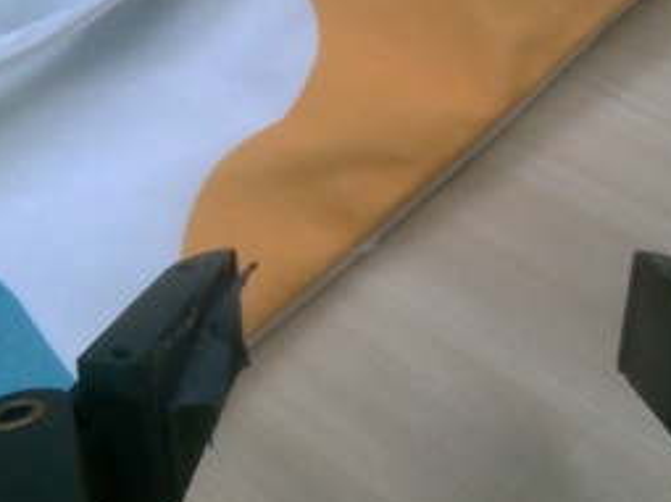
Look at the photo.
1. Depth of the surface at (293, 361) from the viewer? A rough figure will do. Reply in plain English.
In this image, the depth of the surface at (293, 361) is roughly 0.15 m.
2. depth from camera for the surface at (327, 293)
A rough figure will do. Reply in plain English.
Looking through the camera, the surface at (327, 293) is about 0.16 m away.
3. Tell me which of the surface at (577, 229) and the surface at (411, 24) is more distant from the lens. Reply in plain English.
When the surface at (577, 229) and the surface at (411, 24) are compared by camera distance, the farther is the surface at (411, 24).
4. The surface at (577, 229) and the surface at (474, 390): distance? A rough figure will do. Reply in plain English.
Measured point to point, the surface at (577, 229) and the surface at (474, 390) are 0.06 m apart.
